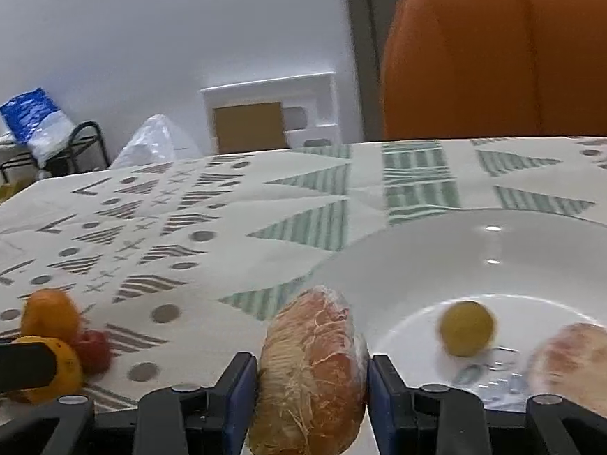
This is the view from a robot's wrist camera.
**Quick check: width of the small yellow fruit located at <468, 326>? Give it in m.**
It measures about 0.027 m.

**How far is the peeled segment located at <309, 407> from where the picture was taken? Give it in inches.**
I'd estimate 4.8 in.

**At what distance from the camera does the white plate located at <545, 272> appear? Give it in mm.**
267 mm.

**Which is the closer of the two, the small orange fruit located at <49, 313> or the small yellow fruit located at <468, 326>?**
Going with the small yellow fruit.

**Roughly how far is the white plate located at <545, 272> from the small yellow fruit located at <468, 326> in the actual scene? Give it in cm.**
That's roughly 6.6 cm.

